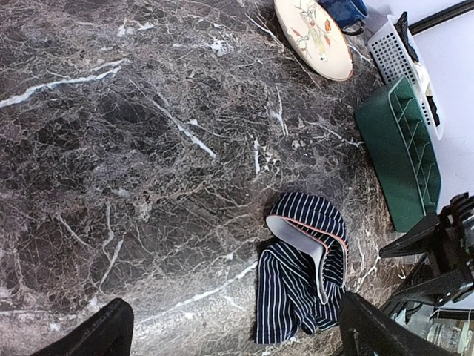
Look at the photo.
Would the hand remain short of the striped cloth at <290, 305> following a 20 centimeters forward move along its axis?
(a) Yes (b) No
(b) No
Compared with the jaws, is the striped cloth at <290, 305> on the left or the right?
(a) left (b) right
(b) right
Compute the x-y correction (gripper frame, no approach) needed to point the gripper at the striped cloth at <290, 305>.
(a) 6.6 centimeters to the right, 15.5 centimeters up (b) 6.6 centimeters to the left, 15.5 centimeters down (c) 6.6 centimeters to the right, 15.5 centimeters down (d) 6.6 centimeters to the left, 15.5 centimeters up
(c) 6.6 centimeters to the right, 15.5 centimeters down
